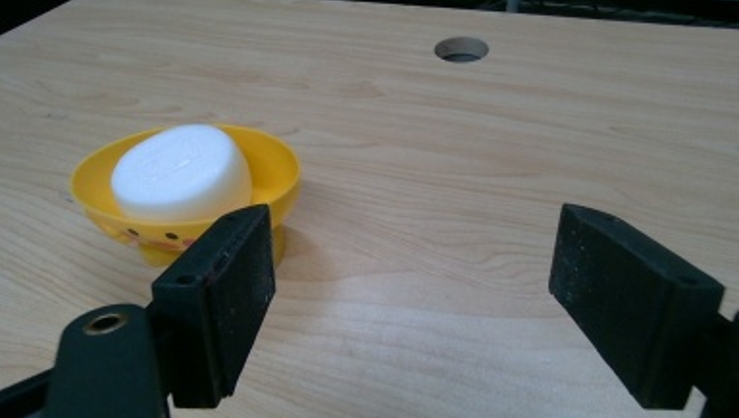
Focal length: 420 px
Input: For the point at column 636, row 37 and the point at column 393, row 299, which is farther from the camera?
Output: point at column 636, row 37
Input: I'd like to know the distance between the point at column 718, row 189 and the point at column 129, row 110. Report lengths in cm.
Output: 44.5
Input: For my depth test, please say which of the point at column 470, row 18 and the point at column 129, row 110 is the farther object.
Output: point at column 470, row 18
